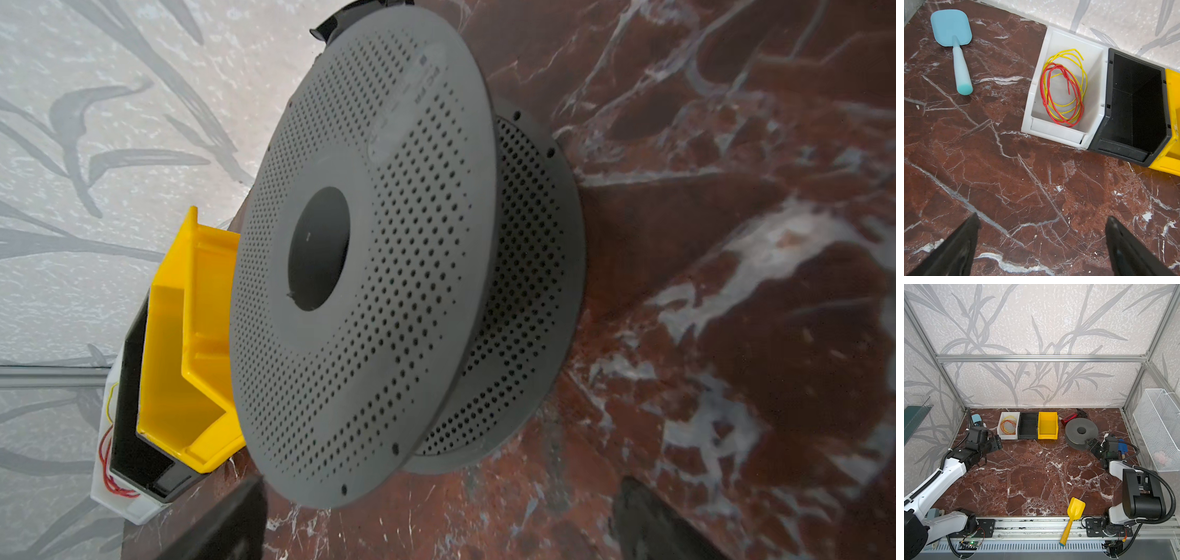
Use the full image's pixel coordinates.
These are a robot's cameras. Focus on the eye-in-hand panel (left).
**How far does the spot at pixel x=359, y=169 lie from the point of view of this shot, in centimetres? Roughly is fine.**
About 15 centimetres from the camera.

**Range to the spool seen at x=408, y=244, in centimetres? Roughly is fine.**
Approximately 12 centimetres.

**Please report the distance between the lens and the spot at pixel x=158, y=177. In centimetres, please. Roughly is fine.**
The camera is 43 centimetres from the spot at pixel x=158, y=177.

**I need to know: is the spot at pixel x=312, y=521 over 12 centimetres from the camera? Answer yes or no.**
yes

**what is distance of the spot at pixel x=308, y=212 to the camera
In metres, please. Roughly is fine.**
Roughly 0.18 metres.

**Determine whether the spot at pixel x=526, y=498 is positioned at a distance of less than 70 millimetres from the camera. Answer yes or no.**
no

